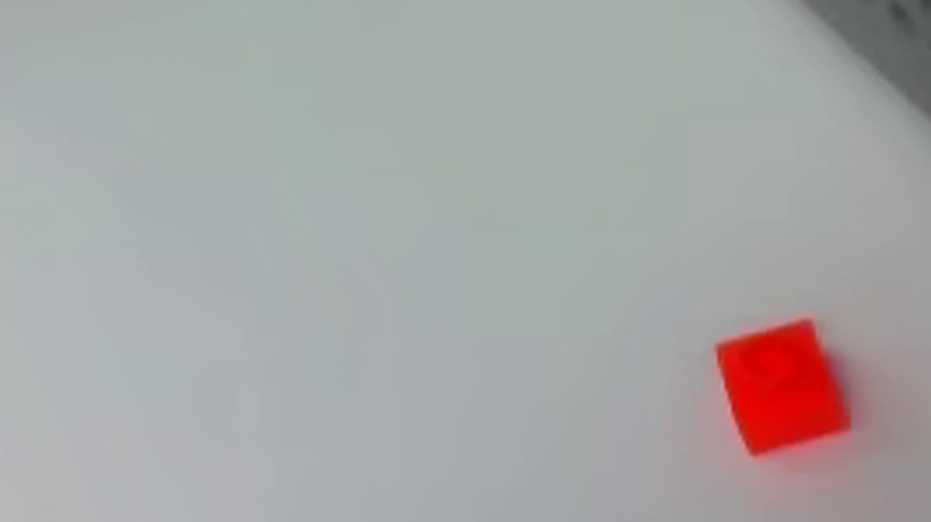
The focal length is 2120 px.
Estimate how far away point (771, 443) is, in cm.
32.2
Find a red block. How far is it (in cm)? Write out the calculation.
Position in the image: (782, 390)
Edge pixels: (766, 329), (798, 440)
Apparent size = √((798 - 766)² + (440 - 329)²) = 116 px
Physical size ≈ 1.7 cm
Distance from the camera = focal length · physical size / apparent size = 2120 · 1.7 / 116 = 31.1 cm
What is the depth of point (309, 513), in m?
0.351
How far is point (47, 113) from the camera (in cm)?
44.2
